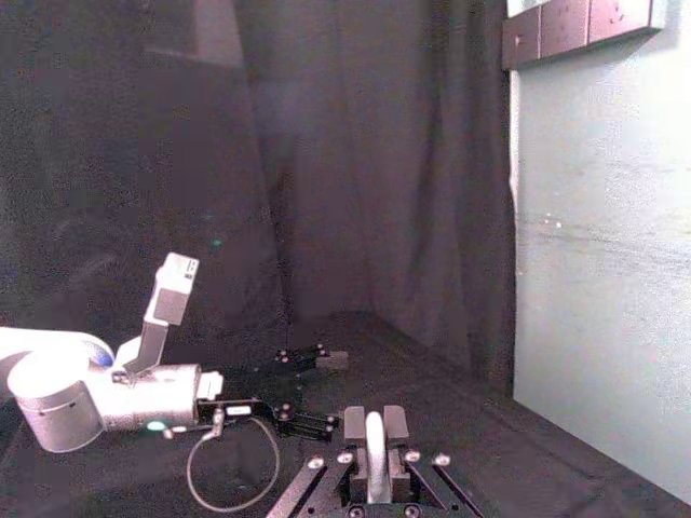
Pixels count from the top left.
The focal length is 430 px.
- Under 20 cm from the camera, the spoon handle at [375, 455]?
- yes
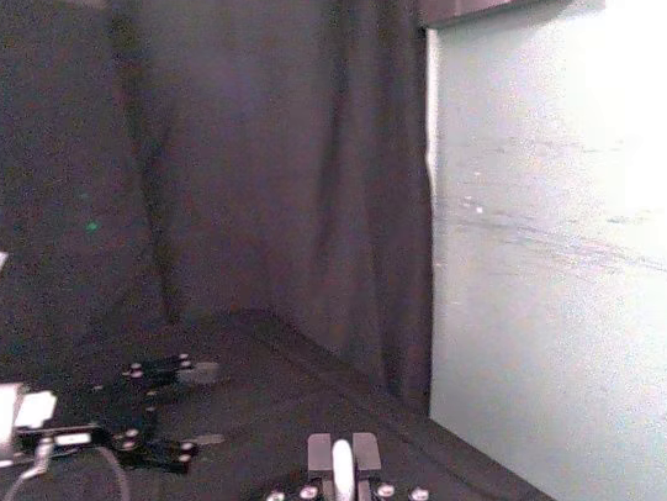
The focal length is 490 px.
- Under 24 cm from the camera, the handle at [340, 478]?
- yes
